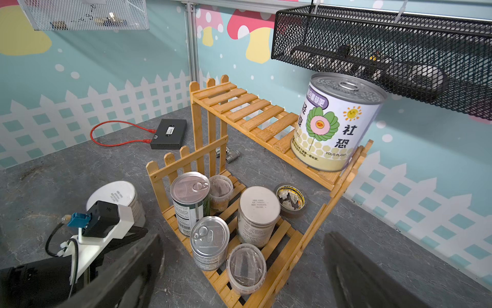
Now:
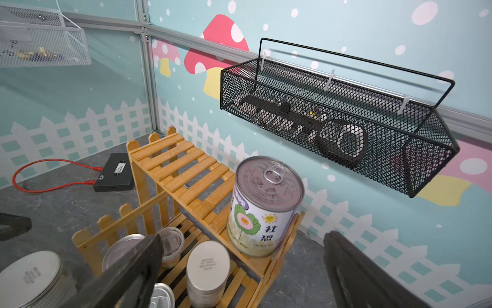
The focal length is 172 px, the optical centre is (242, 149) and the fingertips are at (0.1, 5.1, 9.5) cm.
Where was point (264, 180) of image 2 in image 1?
[341, 87]
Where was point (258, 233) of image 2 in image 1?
[334, 136]
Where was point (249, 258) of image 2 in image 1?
[318, 171]
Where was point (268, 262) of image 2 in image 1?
[336, 176]
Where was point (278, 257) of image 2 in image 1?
[348, 173]
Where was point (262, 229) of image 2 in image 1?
[340, 129]
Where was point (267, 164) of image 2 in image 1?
[340, 79]
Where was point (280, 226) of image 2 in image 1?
[359, 129]
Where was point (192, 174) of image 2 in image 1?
[250, 110]
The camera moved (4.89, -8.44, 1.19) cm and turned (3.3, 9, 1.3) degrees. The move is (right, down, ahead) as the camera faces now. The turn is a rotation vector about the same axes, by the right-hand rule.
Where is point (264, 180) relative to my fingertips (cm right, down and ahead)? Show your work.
In image 1: (341, 87)
Lens distortion: small, but non-square pixels can throw off triangulation
Estimated depth ≈ 18.8 cm
Right of the camera ≈ 2.4 cm
Down from the camera ≈ 3.2 cm
Offset = (right, down, depth) - fingertips = (2.4, 3.2, 18.8) - (0.1, 5.1, 9.5) = (2.3, -1.9, 9.3) cm
Between the fingers? no
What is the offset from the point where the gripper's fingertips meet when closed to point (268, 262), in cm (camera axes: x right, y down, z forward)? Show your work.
In image 1: (336, 176)
Lens distortion: small, but non-square pixels can throw off triangulation
Estimated depth ≈ 20.3 cm
Right of the camera ≈ 3.0 cm
Down from the camera ≈ 12.4 cm
Offset = (right, down, depth) - fingertips = (3.0, 12.4, 20.3) - (0.1, 5.1, 9.5) = (2.9, 7.3, 10.8) cm
Between the fingers? no
